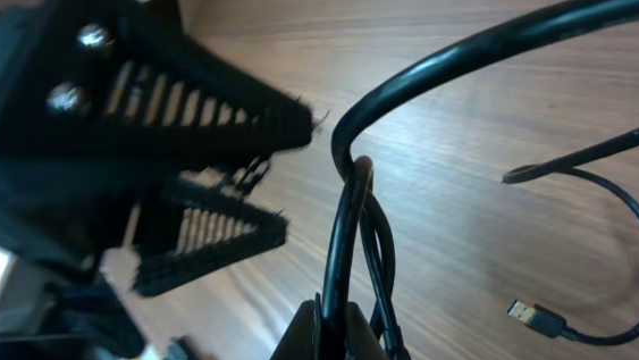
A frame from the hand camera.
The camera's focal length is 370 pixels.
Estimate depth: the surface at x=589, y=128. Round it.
~28 centimetres
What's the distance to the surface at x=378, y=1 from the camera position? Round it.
~47 centimetres
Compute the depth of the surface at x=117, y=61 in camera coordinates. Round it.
~11 centimetres
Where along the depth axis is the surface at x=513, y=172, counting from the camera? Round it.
~31 centimetres
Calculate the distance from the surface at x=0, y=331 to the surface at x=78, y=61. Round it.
~238 centimetres
